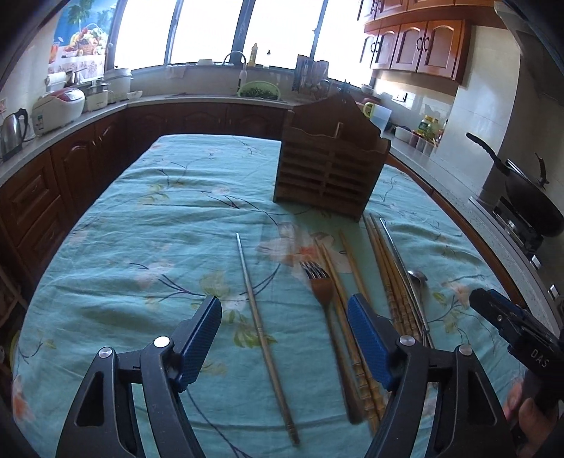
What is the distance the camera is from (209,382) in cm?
11.3

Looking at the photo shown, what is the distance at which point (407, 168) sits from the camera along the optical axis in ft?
2.21

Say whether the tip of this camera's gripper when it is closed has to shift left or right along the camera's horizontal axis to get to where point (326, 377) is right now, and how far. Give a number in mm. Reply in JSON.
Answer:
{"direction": "right", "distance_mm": 29}

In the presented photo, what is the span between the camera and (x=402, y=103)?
131.7 centimetres

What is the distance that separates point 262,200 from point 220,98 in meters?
1.13

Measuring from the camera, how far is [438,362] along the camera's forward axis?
5.9 cm

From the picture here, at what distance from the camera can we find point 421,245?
0.28 meters

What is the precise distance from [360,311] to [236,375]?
88mm

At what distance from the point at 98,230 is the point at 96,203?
67mm

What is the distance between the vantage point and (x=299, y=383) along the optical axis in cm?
12.4

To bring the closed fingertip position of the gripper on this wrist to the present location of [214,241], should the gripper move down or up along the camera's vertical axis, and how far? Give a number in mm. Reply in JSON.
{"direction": "up", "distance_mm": 37}

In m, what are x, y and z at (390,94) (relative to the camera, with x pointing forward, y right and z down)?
(1.455, 0.930, -1.311)

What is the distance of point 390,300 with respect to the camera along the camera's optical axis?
0.19 meters

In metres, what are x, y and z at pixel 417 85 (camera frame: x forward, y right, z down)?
(1.087, 0.970, -1.153)

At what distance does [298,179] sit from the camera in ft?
0.96

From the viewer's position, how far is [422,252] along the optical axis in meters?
0.27

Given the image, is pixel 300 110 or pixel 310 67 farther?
pixel 310 67

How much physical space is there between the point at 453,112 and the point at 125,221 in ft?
4.21

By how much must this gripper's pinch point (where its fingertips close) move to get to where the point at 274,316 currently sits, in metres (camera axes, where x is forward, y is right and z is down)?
(0.033, -0.007, 0.022)

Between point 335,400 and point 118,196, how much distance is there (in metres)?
0.33

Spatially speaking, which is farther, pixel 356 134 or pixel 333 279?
pixel 356 134

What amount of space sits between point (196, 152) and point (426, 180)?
664 millimetres

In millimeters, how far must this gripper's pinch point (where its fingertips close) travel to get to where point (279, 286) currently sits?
58

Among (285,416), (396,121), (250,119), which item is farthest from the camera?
(396,121)

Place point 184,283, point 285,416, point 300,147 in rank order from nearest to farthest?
point 285,416 → point 184,283 → point 300,147

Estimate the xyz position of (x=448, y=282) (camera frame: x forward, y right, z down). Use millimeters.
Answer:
(232, 218, 53)

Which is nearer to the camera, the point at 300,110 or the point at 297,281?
the point at 297,281
